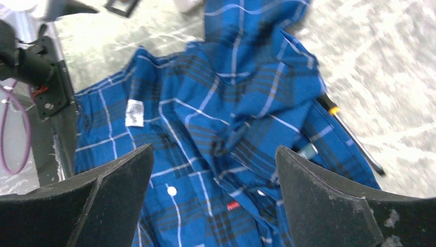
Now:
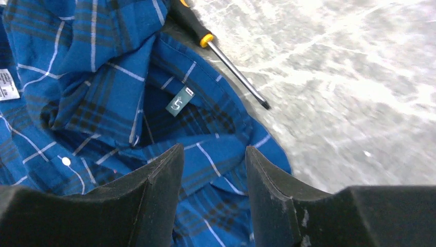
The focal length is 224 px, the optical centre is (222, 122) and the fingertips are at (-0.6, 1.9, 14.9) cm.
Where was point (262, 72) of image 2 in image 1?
[377, 145]
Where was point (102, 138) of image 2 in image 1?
[240, 173]
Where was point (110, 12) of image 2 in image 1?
[286, 78]
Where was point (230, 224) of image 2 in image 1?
out of view
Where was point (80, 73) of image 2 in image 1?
[244, 116]
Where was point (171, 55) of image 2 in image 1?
[315, 117]
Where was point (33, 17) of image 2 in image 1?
[203, 70]
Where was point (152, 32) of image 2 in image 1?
[311, 98]
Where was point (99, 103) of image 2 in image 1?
[253, 142]
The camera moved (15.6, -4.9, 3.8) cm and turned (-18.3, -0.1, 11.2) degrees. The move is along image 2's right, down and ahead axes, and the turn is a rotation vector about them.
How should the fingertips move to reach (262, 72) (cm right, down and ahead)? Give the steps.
In image 1: (377, 145)
Lens distortion: small
Corrected for the turn = (377, 145) rotated by (18.3, 0.1, -11.2) degrees = (378, 41)
Shift in x = 378 - 262 = 116 px
Pixels from centre = 378 - 222 = 156 px
Depth = (focal length * move right - pixels from centre * move ahead) / shift = (224 * 15.6 - 156 * 3.8) / 116 = (3494.4 - 592.8) / 116 = 2901.6 / 116 = 25.0 cm
Right of the camera = (x - centre x) * depth / focal length = (262 - 222) * 25.0 / 224 = 4.5 cm
Down from the camera = (y - centre y) * depth / focal length = (72 - 122) * 25.0 / 224 = -5.6 cm
Offset = (right, down, depth) - fingertips = (4.5, -5.6, 25.0) - (-0.6, 1.9, 14.9) = (5.1, -7.5, 10.1) cm
Would closing now pinch that exact spot? no
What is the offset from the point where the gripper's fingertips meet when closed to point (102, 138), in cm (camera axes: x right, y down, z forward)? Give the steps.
In image 1: (240, 173)
Lens distortion: small
Corrected for the turn = (240, 173) rotated by (18.3, 0.1, -11.2) degrees = (243, 97)
Shift in x = 243 - 102 = 141 px
Pixels from centre = 243 - 222 = 21 px
Depth = (focal length * move right - pixels from centre * move ahead) / shift = (224 * 15.6 - 21 * 3.8) / 141 = (3494.4 - 79.8) / 141 = 3414.6 / 141 = 24.2 cm
Right of the camera = (x - centre x) * depth / focal length = (102 - 222) * 24.2 / 224 = -13.0 cm
Down from the camera = (y - centre y) * depth / focal length = (138 - 122) * 24.2 / 224 = 1.7 cm
Offset = (right, down, depth) - fingertips = (-13.0, 1.7, 24.2) - (-0.6, 1.9, 14.9) = (-12.4, -0.2, 9.3) cm
Would closing now pinch that exact spot? no
